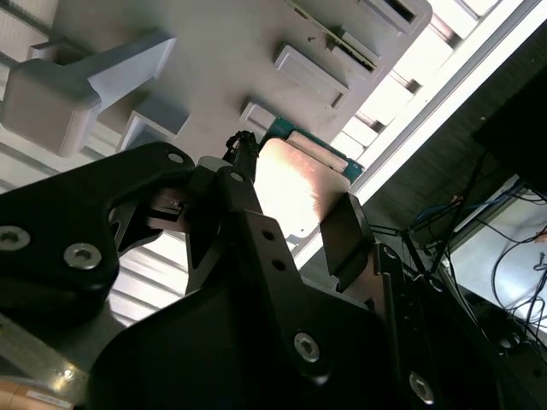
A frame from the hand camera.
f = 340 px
1. Need depth of pixel 88,43 from the camera. Measure in cm.
24.3
2. Looking at this photo, what's the depth of pixel 275,178 in cm?
14.7
3. At what distance from the camera does pixel 85,68 appear in cm?
14.3
4. Would you say pixel 437,386 is behind pixel 227,53, depth-wise, from the camera's view?
no
5. Need the farther of pixel 249,169 and pixel 159,116 from the camera.
pixel 159,116
